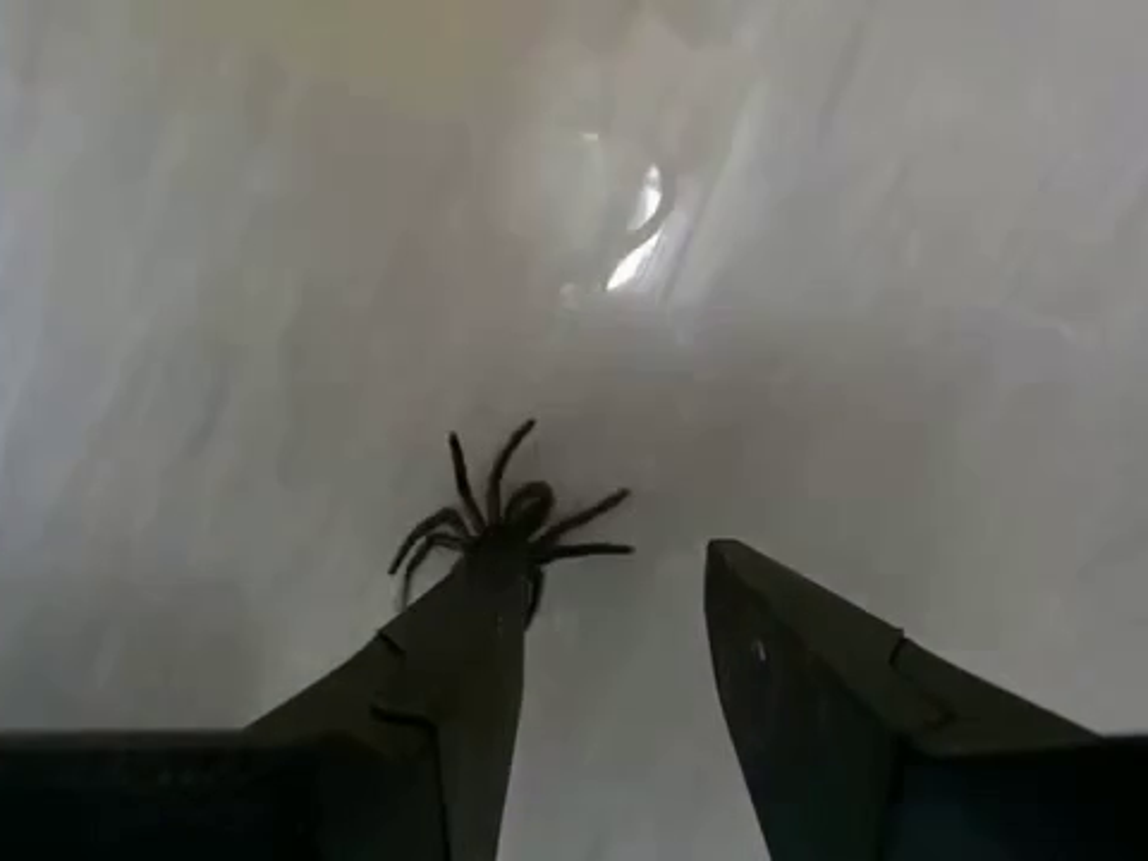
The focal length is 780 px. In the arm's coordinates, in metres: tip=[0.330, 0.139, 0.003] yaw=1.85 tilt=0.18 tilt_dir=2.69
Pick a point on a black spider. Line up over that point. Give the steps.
Black spider: pixel (510, 524)
Where the gripper would land: (607, 551)
Gap right in the image ~ -0.015 m
Gap up in the image ~ 0.005 m
Image right, in the arm's axes = (cos(yaw), sin(yaw)) = (cos(1.85), sin(1.85)) = (-0.276, 0.961)
Image up, in the arm's axes = (-sin(yaw), cos(yaw)) = (-0.961, -0.276)
Move = gap right * image right + gap up * image up = -0.015 * (-0.276, 0.961) + 0.005 * (-0.961, -0.276) = (-0.001, -0.016) m
Goal = tip + move = (0.330, 0.139) + (-0.001, -0.016) = (0.329, 0.123) m
Length of the move = sqrt((-0.001)**2 + (-0.016)**2) = 0.016 m
Lined up before the move (within 0.02 m)? 0.016 < 0.02, so yes
